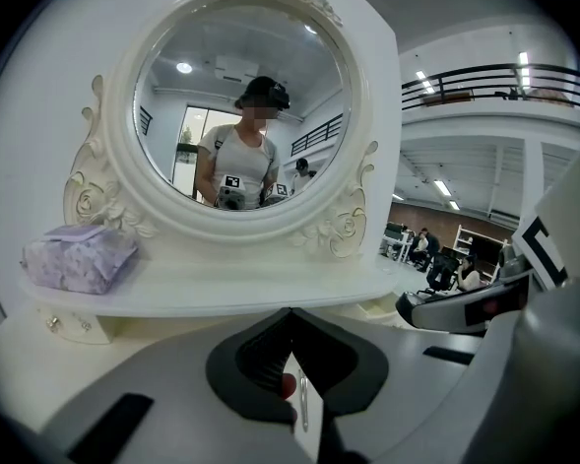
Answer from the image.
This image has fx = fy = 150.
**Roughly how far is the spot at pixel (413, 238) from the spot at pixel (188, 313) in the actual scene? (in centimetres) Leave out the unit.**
594.3

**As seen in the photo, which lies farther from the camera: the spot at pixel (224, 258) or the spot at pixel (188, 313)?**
spot at pixel (224, 258)

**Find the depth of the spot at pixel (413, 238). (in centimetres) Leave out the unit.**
422.6

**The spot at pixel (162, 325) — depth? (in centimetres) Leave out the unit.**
17.4

